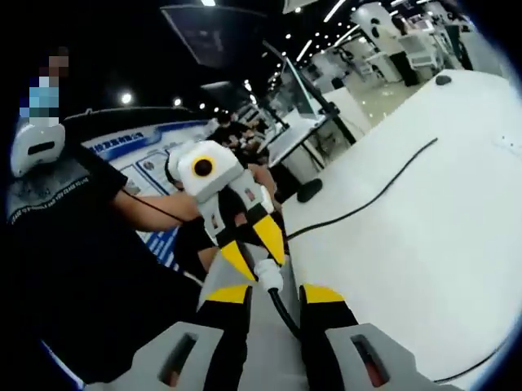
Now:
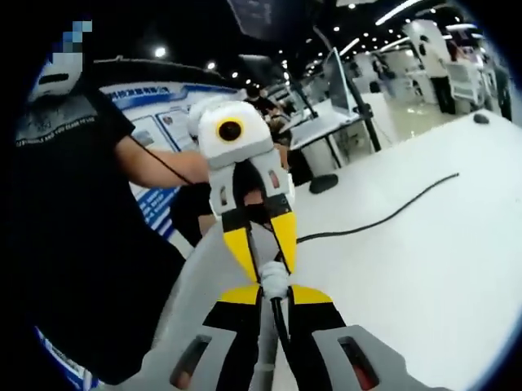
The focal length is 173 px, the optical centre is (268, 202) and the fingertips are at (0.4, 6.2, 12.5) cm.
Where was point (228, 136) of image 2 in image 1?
[204, 172]
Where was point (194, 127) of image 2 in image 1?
[175, 171]
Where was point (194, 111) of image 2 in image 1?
[171, 157]
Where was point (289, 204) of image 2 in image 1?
[265, 209]
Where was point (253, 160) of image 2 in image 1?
[230, 185]
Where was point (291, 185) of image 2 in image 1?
[266, 195]
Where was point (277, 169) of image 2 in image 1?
[251, 185]
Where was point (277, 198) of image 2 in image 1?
[255, 208]
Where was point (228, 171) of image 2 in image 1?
[214, 200]
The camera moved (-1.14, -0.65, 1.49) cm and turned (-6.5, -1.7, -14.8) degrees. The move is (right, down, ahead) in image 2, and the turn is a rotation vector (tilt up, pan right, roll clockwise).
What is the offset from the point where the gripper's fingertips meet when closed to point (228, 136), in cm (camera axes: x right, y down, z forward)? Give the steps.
Match in image 1: (204, 172)
Lens distortion: small
Without the rotation = (204, 172) rotated by (6.5, 1.7, 14.8) degrees = (220, 137)
Shift in x = 220 - 228 = -8 px, too small to triangulate
Estimated depth ≈ 15.7 cm
Right of the camera ≈ -3.9 cm
Down from the camera ≈ -6.4 cm
Offset = (right, down, depth) - fingertips = (-3.9, -6.4, 15.7) - (0.4, 6.2, 12.5) = (-4.3, -12.6, 3.2) cm
Would closing now pinch that exact spot? no
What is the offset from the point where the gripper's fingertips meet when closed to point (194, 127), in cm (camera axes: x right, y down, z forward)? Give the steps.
Match in image 1: (175, 171)
Lens distortion: too large to triangulate
Estimated depth ≈ 15.8 cm
Right of the camera ≈ -7.8 cm
Down from the camera ≈ -7.9 cm
Offset = (right, down, depth) - fingertips = (-7.8, -7.9, 15.8) - (0.4, 6.2, 12.5) = (-8.2, -14.1, 3.3) cm
Would closing now pinch that exact spot? no
